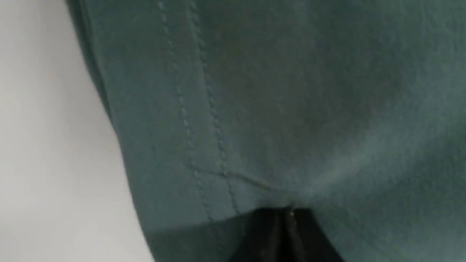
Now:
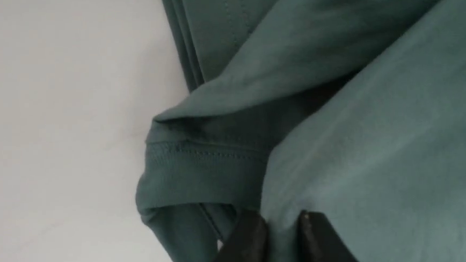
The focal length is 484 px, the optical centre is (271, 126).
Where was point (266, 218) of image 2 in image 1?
on the gripper
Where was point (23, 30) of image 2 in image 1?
out of view
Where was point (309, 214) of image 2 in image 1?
on the gripper
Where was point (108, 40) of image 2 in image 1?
out of view
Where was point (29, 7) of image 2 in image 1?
out of view
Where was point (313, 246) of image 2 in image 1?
on the gripper
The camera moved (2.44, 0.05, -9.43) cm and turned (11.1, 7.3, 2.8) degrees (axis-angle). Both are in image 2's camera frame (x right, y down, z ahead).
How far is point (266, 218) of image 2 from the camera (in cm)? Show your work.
Match in image 1: it moves with the camera, so can't triangulate
Depth ~ 11.3 cm
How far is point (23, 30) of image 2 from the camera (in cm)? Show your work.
Match in image 1: out of view, so can't triangulate
Depth ~ 18.5 cm
